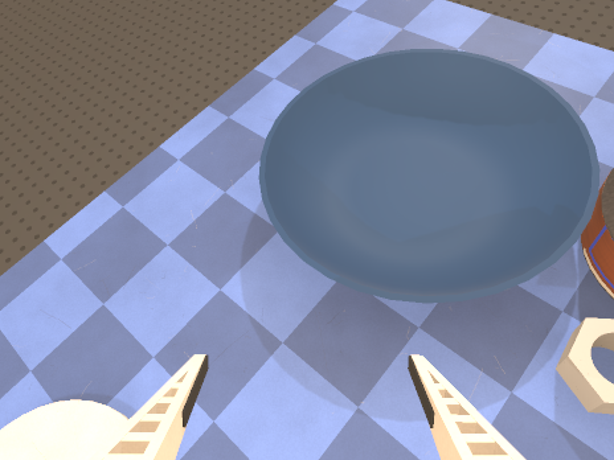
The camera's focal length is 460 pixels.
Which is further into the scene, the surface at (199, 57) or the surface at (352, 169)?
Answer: The surface at (199, 57).
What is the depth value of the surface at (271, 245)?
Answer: ~24.5 centimetres.
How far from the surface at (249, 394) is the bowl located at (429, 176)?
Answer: ~14.3 centimetres.
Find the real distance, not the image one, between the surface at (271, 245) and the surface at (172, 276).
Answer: ~5.4 centimetres.
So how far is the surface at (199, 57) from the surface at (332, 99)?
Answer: ~163.4 centimetres.
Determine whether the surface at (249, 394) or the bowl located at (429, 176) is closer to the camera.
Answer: The surface at (249, 394).
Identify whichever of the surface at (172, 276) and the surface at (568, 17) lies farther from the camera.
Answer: The surface at (568, 17).
